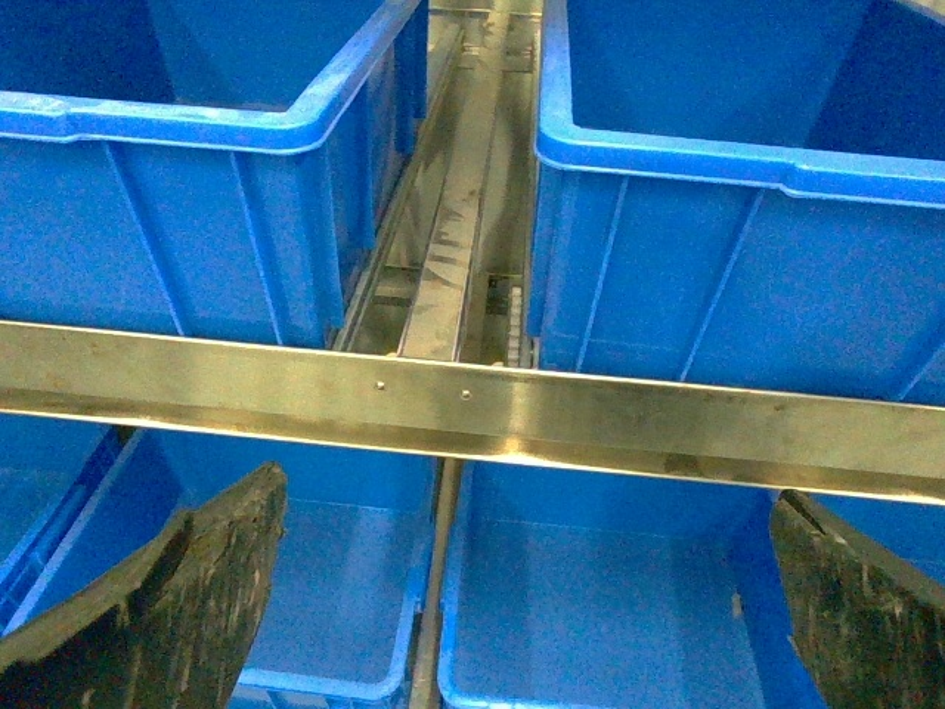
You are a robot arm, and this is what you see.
> Check whether the blue bin at (740, 225) sits less than 45 cm away from the jaw tips. Reply YES or NO.
YES
